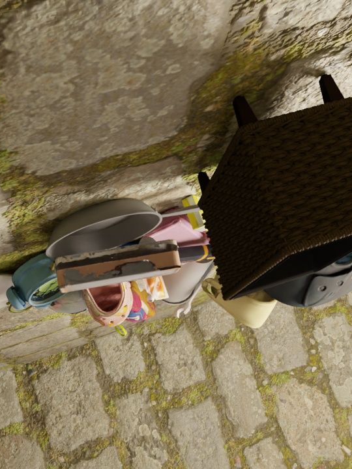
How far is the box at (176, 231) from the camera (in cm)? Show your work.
Endpoints: (146, 235), (207, 235)
True span ≈ 12.3 cm
Span in the image = 207 − 146 = 61 px
Focal length ≈ 600 px
Distance from the camera = focal length × true span ÷ span in the image = 600 × 12.3 ÷ 61 = 121.0 cm
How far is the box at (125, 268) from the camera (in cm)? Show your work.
Endpoints: (56, 273), (178, 252)
True span ≈ 21.8 cm
Span in the image = √((178 − 56)² + (273 − 252)²) = 124 px
Distance from the camera = focal length × true span ÷ span in the image = 600 × 21.8 ÷ 124 = 105.5 cm
